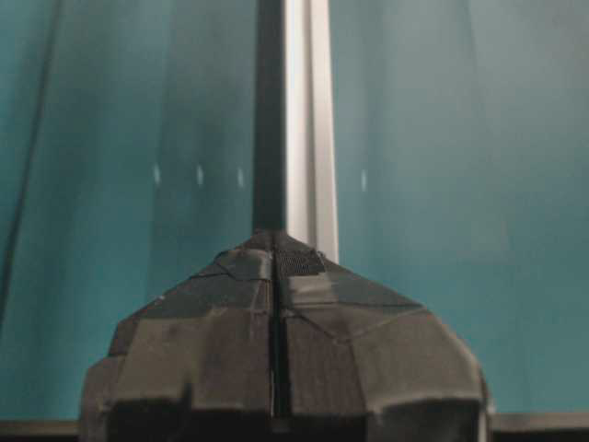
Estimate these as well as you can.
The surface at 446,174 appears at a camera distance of 43.2 cm.
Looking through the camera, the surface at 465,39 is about 48.3 cm away.
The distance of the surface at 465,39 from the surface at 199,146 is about 23.9 cm.
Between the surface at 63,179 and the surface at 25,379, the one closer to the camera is the surface at 25,379.
